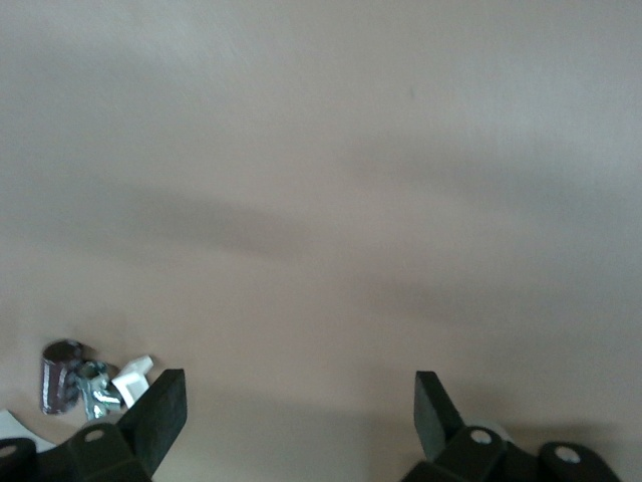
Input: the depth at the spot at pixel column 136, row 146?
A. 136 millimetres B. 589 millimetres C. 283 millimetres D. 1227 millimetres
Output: C
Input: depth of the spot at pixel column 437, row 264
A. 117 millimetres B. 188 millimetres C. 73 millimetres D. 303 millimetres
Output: D
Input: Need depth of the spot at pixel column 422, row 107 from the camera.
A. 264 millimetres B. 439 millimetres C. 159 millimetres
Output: A
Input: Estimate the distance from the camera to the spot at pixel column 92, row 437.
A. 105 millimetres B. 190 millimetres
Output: A
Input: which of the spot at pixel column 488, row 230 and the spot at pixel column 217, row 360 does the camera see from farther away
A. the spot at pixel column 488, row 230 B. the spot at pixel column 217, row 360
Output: B
